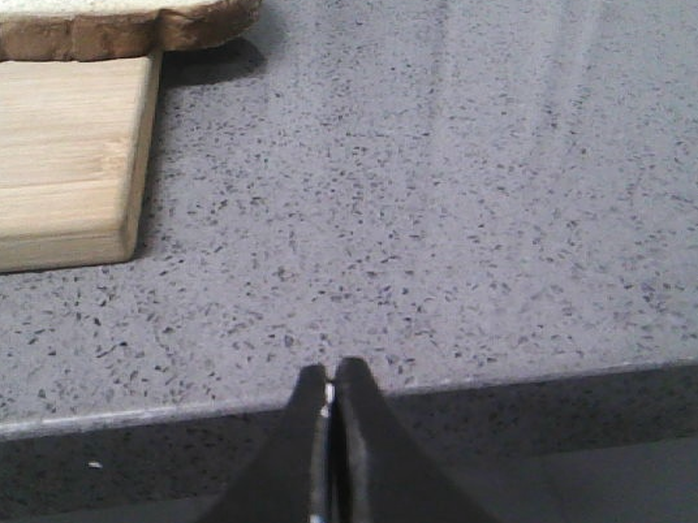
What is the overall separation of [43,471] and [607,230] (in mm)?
167

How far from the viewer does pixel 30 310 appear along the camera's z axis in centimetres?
17.0

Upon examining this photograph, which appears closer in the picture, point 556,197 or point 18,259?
point 18,259

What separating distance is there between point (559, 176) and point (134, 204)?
0.455ft

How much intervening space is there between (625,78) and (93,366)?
23.4cm

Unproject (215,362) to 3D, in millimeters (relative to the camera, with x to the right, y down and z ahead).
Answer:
(-33, 25, 159)

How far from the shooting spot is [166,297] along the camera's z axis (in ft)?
0.572

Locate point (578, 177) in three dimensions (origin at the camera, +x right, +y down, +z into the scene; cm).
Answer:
(7.7, -2.8, 21.8)

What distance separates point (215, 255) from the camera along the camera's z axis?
0.614 feet

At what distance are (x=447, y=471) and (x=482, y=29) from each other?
0.217 meters

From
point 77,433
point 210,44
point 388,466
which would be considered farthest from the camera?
point 210,44

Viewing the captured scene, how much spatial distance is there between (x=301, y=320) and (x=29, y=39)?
0.524 feet

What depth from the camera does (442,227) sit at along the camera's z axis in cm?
19.8

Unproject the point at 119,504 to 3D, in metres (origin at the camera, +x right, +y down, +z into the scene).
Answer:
(-0.057, 0.060, 0.160)

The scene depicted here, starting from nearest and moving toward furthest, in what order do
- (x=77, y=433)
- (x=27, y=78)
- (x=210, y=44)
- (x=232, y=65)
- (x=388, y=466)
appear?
(x=388, y=466) < (x=77, y=433) < (x=27, y=78) < (x=210, y=44) < (x=232, y=65)

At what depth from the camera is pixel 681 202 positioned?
0.684ft

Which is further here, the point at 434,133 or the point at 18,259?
the point at 434,133

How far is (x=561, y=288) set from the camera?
18.0cm

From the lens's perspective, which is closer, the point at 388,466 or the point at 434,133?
the point at 388,466

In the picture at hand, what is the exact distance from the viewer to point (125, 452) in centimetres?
15.1

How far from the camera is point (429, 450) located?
0.166 metres

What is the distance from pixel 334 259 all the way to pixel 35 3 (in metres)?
0.162

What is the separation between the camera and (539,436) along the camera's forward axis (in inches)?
6.62
